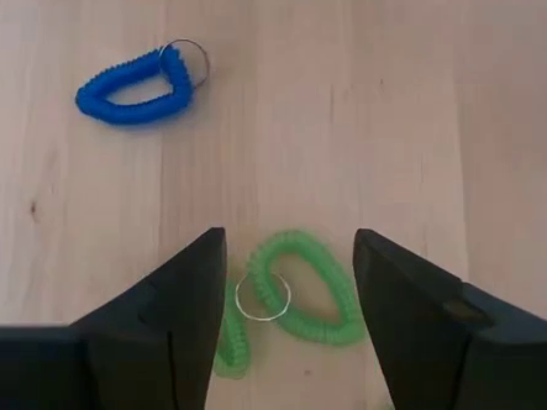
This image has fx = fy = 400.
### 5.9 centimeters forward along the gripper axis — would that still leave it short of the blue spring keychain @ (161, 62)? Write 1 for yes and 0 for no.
1

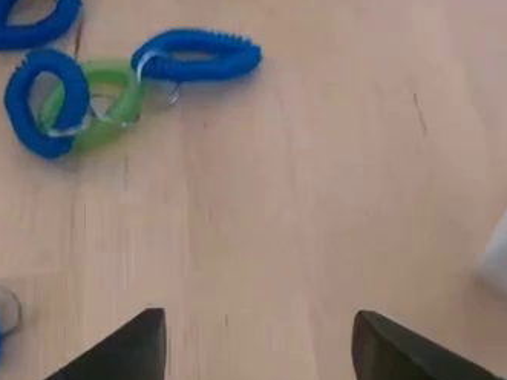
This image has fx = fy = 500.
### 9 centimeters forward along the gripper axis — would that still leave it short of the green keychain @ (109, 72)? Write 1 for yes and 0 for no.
1

